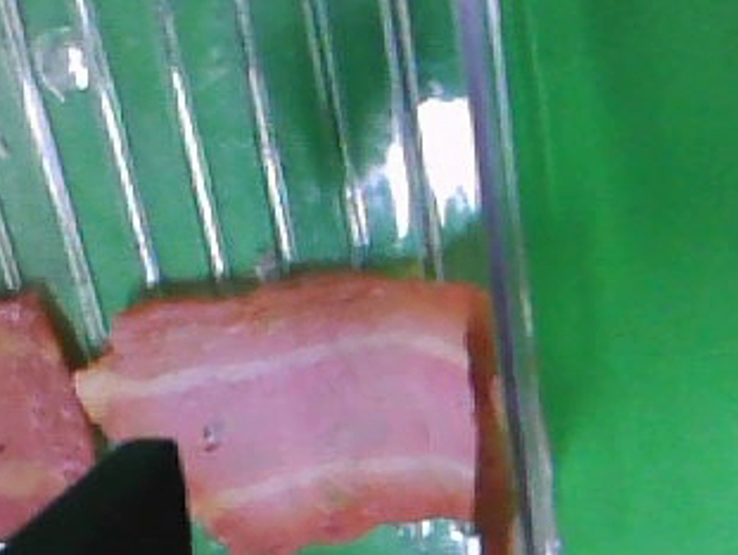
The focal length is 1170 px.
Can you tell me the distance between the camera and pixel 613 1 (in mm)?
158

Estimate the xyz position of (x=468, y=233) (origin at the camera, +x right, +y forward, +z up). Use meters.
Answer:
(0.015, 0.175, 0.007)

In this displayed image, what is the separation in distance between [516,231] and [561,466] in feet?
0.14

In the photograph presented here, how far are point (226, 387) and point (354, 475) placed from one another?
2.5 centimetres

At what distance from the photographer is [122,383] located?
0.619ft

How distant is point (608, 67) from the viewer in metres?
0.16

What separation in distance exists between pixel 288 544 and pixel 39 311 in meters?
0.06

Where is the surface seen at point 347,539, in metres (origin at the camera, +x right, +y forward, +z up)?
(-0.003, 0.198, -0.043)

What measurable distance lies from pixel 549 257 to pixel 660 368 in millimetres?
26

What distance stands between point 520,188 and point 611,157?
1.4cm

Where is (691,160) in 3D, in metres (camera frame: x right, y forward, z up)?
(0.047, 0.166, 0.017)

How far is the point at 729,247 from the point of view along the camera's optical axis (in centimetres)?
17.1

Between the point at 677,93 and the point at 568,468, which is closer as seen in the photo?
the point at 677,93

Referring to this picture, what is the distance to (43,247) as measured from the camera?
0.612 feet

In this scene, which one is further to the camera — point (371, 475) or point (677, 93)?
point (371, 475)

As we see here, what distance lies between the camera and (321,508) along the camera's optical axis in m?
0.20

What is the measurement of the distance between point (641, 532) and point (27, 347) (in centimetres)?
10.4

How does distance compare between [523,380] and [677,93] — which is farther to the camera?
[523,380]

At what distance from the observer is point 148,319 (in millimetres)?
183

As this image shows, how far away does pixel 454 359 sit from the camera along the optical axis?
18.1cm

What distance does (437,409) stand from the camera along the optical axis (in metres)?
0.19
